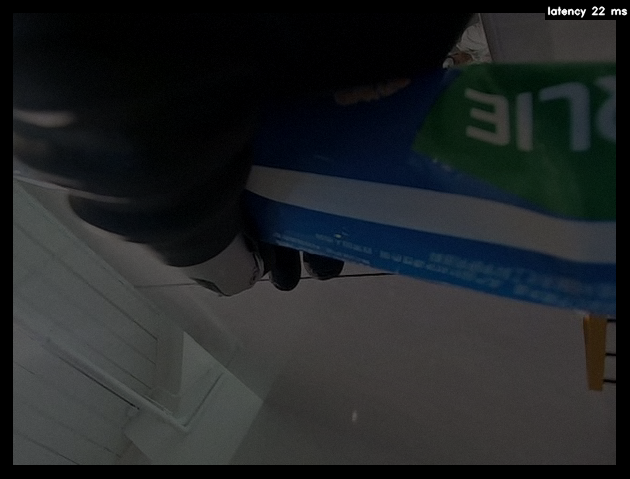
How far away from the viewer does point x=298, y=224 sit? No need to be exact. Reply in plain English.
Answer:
In this image, the depth of point x=298, y=224 is roughly 8 cm.
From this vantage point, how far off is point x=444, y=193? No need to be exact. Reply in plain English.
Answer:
Measured from the camera, point x=444, y=193 is 6 cm away.
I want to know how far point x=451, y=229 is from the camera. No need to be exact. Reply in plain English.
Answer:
Judging by eye, point x=451, y=229 is 6 cm from the camera.
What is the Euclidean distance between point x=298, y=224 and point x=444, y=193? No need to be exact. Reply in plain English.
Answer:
The distance from point x=298, y=224 to point x=444, y=193 is 4 cm.
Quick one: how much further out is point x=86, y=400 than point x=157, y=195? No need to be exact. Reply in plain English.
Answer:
The depth offset of point x=86, y=400 relative to point x=157, y=195 is 171 cm.
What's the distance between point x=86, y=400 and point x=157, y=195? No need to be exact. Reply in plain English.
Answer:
The real-world distance between point x=86, y=400 and point x=157, y=195 is approximately 230 cm.
